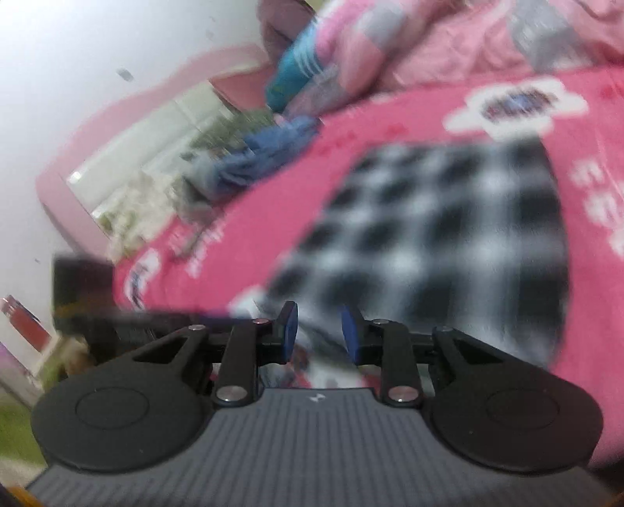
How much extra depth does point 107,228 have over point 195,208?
Approximately 9.7 inches

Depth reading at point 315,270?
Approximately 9.9 inches

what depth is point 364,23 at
Approximately 25.1 inches

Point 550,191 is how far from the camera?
Approximately 6.0 inches

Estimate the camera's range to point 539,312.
Approximately 4.5 inches

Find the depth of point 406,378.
Approximately 2.4 inches

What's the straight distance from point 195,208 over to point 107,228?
Approximately 23.3 inches

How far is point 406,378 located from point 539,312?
Approximately 4.2 inches

